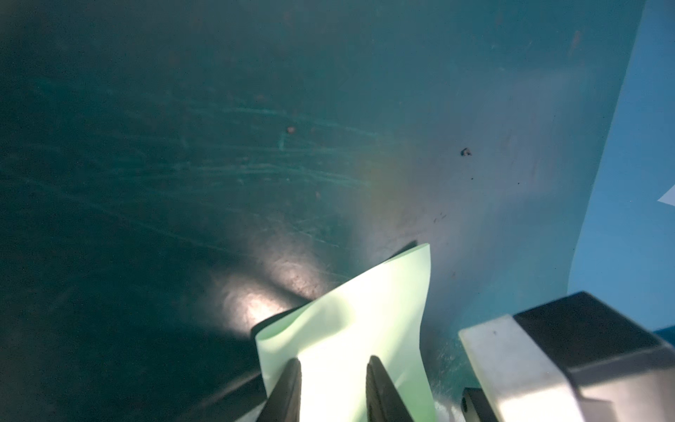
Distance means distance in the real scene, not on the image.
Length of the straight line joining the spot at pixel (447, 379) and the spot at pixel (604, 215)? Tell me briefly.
roughly 0.466m

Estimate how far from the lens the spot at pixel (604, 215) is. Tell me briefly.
It's about 0.421m away.

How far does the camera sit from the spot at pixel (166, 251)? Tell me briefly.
Maybe 0.061m.

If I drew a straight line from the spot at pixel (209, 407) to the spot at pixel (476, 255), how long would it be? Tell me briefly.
Just about 0.187m.

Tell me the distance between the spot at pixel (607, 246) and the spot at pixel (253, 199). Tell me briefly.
0.640m

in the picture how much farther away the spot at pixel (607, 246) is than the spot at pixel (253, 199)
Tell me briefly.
0.360m.

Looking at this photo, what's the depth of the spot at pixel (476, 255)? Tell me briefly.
It's 0.181m away.

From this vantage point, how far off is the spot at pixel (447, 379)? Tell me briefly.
Close to 0.205m.

